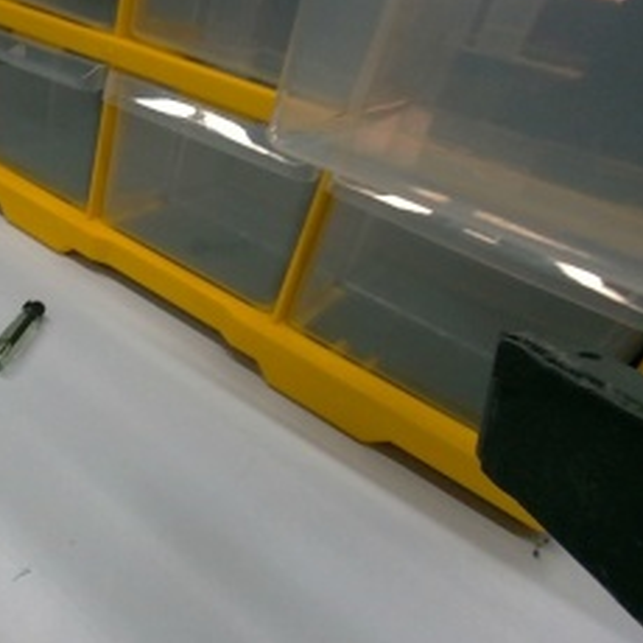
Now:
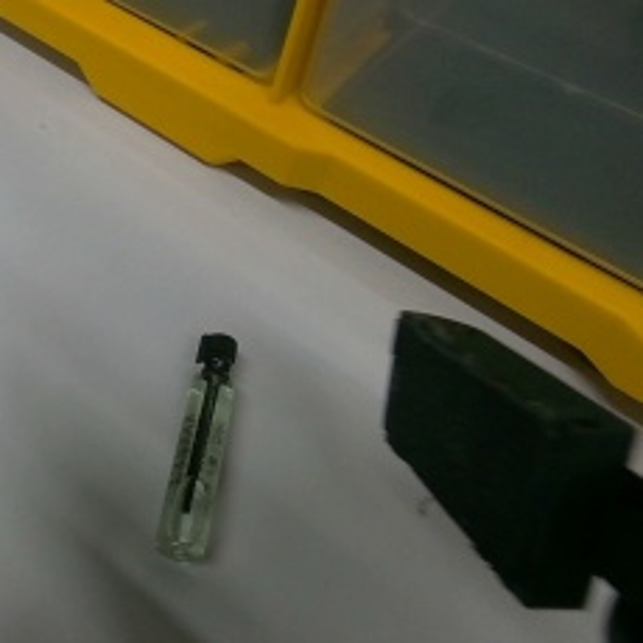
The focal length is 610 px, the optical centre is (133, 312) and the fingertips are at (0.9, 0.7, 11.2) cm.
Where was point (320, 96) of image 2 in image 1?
[114, 220]
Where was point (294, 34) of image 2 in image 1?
[95, 185]
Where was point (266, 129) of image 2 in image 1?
[82, 229]
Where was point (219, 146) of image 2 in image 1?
[63, 241]
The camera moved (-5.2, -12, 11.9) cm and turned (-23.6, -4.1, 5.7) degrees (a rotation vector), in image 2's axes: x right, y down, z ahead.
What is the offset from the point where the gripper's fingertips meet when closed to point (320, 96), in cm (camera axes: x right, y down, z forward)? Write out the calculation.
Match in image 1: (114, 220)
Lens distortion: small
Without the rotation = (114, 220) rotated by (23.6, 4.1, -5.7) degrees = (134, -71)
Parallax in x = 134 − 320 = -186 px
Pixels from centre = 134 − 133 = 1 px
Depth = (focal length × move right − pixels from centre × move ahead) / parallax = (610 × (-5.2) − 1 × 11.9) / (-186) = (-3172 − 11.9) / (-186) = -3183.9 / (-186) = 17.1 cm
Right of the camera = (x − centre x) × depth / focal length = (320 − 133) × 17.1 / 610 = 5.2 cm
Down from the camera = (y − centre y) × depth / focal length = (96 − 312) × 17.1 / 610 = -6.1 cm
From the fingertips = (right, down, depth) − fingertips = (5.2, -6.1, 17.1) − (0.9, 0.7, 11.2) = (4.3, -6.8, 5.9) cm
Between the fingers? no
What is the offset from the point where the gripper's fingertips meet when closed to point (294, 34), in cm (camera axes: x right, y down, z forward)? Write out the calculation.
Match in image 1: (95, 185)
Lens distortion: small
Without the rotation = (95, 185) rotated by (23.6, 4.1, -5.7) degrees = (107, -116)
Parallax in x = 107 − 294 = -187 px
Pixels from centre = 107 − 133 = -26 px
Depth = (focal length × move right − pixels from centre × move ahead) / parallax = (610 × (-5.2) − (-26) × 11.9) / (-187) = (-3172 − (-309.4)) / (-187) = -2862.6 / (-187) = 15.3 cm
Right of the camera = (x − centre x) × depth / focal length = (294 − 133) × 15.3 / 610 = 4.0 cm
Down from the camera = (y − centre y) × depth / focal length = (34 − 312) × 15.3 / 610 = -7.0 cm
From the fingertips = (right, down, depth) − fingertips = (4.0, -7.0, 15.3) − (0.9, 0.7, 11.2) = (3.1, -7.7, 4.1) cm
Between the fingers? no
